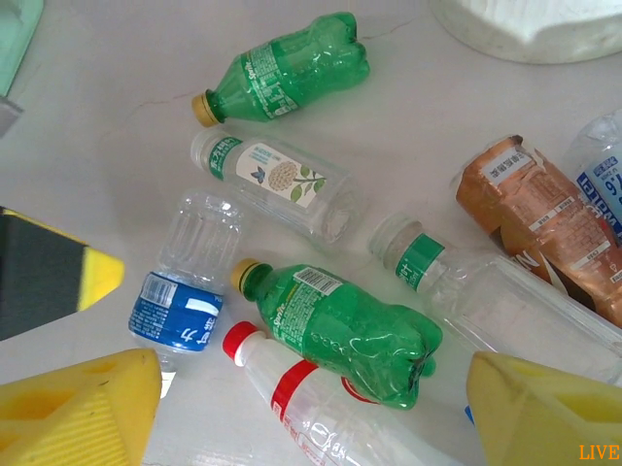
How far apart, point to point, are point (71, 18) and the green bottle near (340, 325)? About 0.572 m
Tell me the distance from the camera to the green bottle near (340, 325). About 0.234 m
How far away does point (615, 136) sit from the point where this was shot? About 0.224 m
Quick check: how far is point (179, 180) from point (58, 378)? About 0.329 m
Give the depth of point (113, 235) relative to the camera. About 0.389 m
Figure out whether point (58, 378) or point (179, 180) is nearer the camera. Point (58, 378)
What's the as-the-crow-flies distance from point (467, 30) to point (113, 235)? About 0.377 m
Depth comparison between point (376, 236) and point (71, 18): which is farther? Point (71, 18)
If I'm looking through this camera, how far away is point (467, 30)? About 0.303 m
